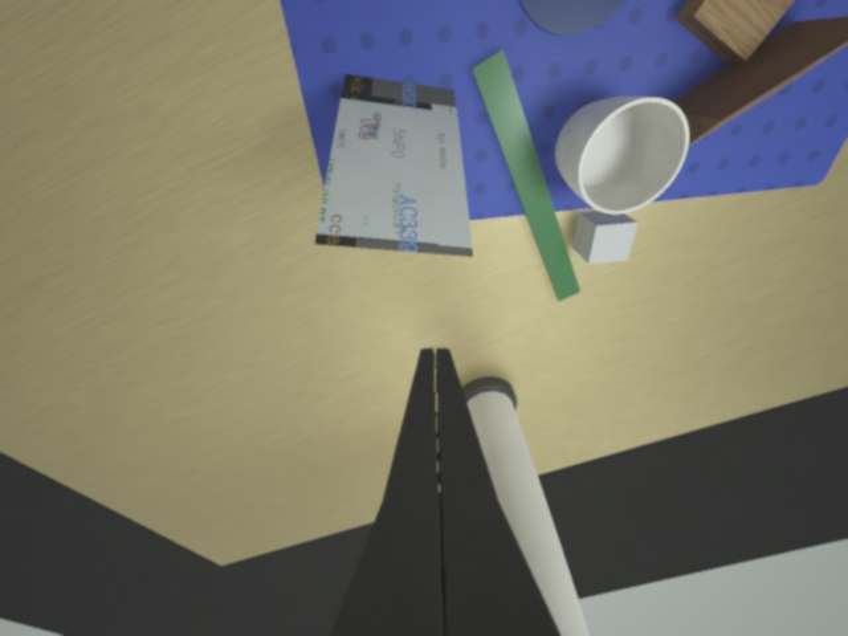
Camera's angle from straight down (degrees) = 35
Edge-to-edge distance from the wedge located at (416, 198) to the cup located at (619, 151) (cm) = 9.9
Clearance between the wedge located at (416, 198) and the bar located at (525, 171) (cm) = 1.9
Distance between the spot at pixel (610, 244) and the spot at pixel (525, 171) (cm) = 11.5
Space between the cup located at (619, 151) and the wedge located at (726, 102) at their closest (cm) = 2.1
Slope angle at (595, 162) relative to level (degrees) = 0
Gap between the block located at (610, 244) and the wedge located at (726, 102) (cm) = 6.7
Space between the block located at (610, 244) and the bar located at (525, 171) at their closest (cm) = 0.8
